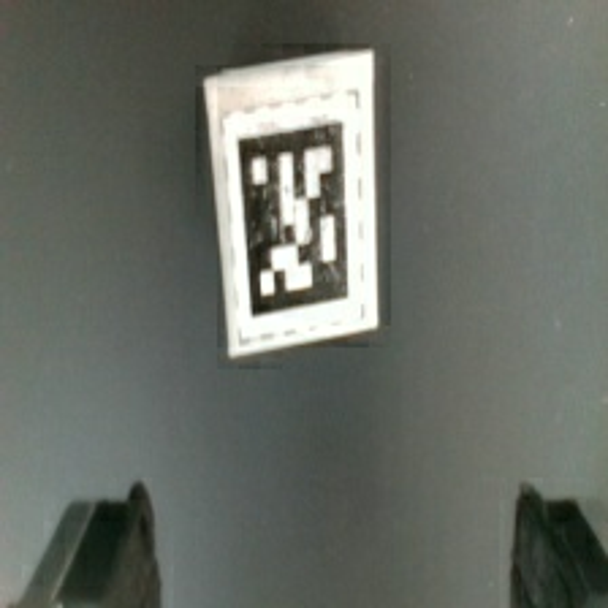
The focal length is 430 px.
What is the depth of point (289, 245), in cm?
8.3
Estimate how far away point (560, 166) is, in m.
0.115
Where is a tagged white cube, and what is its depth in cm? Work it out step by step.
Location: (291, 142)
Edge pixels: (219, 210), (373, 196)
Span in pixels = √((373 - 219)² + (210 - 196)²) = 155 px
Real span ≈ 3.0 cm
Depth = focal length · real span / span in pixels = 430 · 3.0 / 155 = 8.3 cm
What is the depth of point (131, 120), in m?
0.107
